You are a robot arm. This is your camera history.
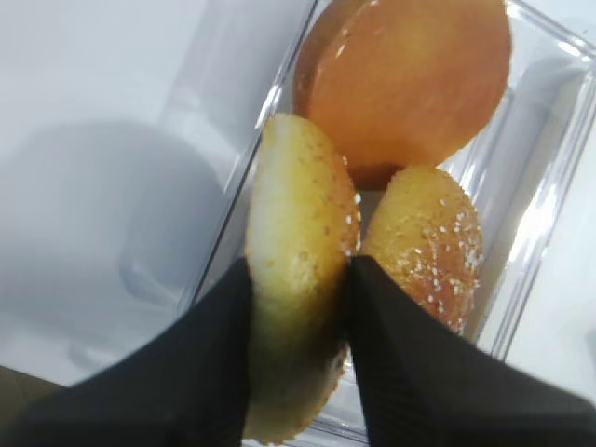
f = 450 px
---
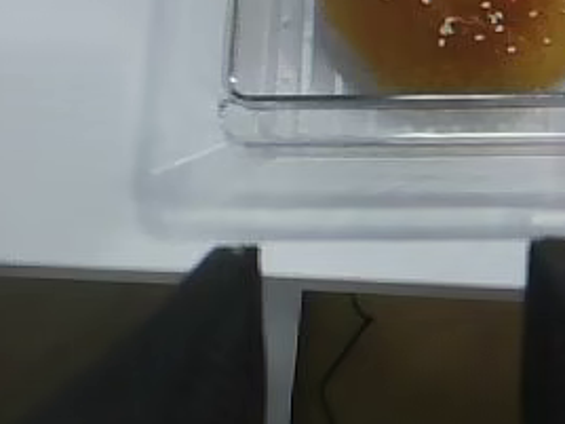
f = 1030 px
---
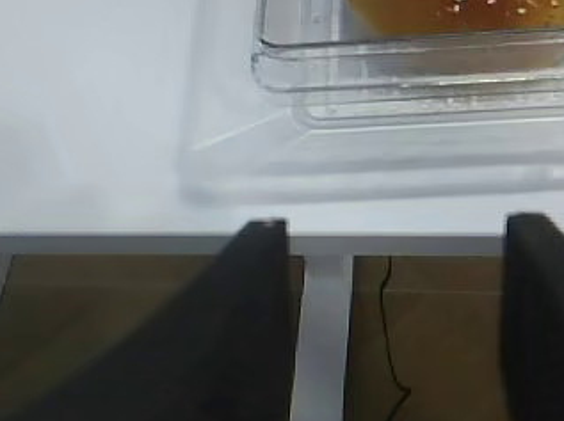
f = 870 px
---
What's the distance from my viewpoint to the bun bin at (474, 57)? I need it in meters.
0.249 meters
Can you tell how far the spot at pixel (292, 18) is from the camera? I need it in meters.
0.327 meters
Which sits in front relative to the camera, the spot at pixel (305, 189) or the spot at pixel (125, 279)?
the spot at pixel (305, 189)
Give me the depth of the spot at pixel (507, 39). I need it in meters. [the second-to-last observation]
0.300 meters
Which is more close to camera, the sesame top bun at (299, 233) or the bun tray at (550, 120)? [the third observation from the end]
the sesame top bun
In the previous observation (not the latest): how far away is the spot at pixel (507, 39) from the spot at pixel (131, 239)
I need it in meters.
0.133 meters
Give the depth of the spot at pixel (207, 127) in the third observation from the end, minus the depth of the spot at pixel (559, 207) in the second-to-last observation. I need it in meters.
-0.106 meters
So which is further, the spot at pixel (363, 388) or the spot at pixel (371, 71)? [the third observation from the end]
the spot at pixel (371, 71)
